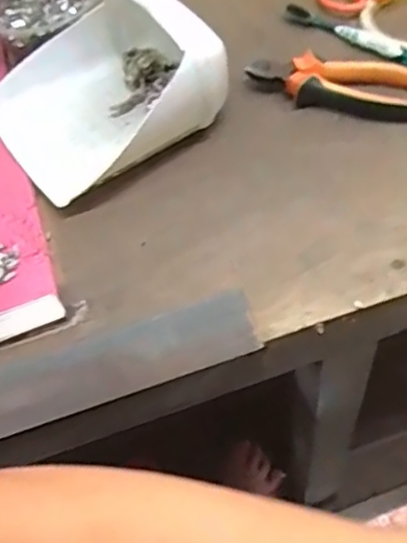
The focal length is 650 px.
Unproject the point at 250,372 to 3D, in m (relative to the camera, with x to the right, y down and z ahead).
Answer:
(0.034, 0.072, 0.468)

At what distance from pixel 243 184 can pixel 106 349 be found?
17.2 centimetres

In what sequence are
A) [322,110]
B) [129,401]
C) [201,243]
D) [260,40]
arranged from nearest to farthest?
[129,401] < [201,243] < [322,110] < [260,40]

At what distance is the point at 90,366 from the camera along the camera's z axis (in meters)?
0.440

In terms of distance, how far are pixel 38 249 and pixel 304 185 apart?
21.0cm

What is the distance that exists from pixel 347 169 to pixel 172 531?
1.051 ft

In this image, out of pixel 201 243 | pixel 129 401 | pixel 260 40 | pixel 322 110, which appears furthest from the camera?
pixel 260 40

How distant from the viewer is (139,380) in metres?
0.429

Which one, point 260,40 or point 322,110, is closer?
point 322,110

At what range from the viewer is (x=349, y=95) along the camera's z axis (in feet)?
1.768

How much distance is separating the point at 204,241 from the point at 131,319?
8.2 centimetres

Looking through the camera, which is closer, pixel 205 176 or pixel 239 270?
pixel 239 270

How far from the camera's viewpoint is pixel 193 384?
448mm

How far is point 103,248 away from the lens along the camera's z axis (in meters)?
0.498

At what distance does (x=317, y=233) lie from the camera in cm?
48.3

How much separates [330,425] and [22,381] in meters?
0.337

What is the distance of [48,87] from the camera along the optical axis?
1.832 ft

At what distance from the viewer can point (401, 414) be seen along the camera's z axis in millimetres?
973

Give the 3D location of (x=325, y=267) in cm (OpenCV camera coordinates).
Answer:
(8.8, -0.3, 46.8)

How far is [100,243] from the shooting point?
1.647 feet

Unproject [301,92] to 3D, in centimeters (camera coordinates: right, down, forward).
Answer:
(8.3, -15.2, 54.0)

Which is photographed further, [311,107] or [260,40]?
[260,40]

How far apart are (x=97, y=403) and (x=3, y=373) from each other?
0.072 meters
